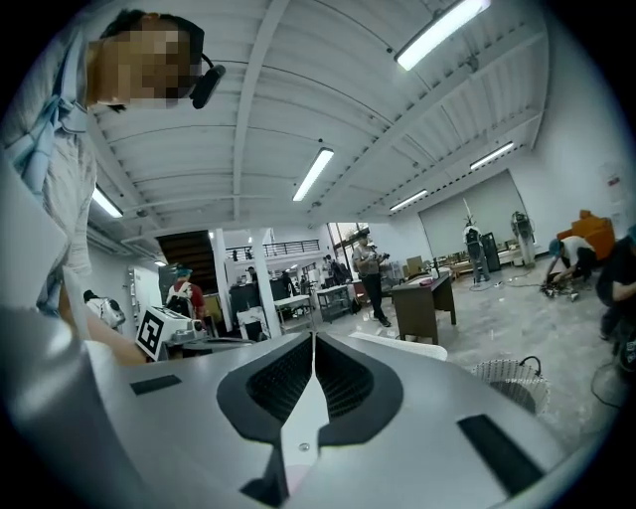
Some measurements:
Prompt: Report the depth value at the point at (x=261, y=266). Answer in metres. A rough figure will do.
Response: 3.0

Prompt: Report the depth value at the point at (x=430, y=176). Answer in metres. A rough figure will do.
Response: 2.7

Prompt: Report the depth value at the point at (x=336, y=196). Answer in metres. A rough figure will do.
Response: 3.0

